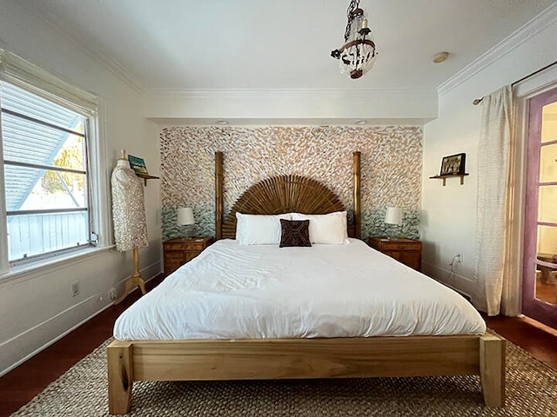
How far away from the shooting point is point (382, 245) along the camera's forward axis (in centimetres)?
330

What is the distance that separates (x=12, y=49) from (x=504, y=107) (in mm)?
4044

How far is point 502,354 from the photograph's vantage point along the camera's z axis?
1344 millimetres

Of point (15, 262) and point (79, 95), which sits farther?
point (79, 95)

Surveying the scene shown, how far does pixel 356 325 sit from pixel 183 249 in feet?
8.24

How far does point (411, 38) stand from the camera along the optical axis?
226cm

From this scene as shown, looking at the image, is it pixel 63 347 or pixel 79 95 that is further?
pixel 79 95

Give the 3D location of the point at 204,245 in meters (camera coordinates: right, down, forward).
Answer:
(-0.98, 0.49, 3.32)

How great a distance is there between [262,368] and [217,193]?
2623 mm

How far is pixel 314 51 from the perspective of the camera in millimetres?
2441

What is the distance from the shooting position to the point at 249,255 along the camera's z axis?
2477 millimetres

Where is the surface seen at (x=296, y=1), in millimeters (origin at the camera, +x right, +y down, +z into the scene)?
(129, -1504, 1812)

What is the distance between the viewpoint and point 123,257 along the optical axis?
9.68ft

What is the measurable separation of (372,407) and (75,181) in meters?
3.00

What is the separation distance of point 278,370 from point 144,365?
2.39 ft

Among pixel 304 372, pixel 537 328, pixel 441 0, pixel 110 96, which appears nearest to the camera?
pixel 304 372

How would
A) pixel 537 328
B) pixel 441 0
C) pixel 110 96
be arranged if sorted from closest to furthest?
pixel 441 0
pixel 537 328
pixel 110 96

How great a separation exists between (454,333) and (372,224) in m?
2.44

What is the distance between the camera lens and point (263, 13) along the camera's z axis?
6.35 feet

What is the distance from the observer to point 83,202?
2.51 meters

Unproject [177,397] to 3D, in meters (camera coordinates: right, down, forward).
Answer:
(-0.60, 1.12, 1.48)

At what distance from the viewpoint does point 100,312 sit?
2547mm

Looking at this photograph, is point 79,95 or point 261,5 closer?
point 261,5
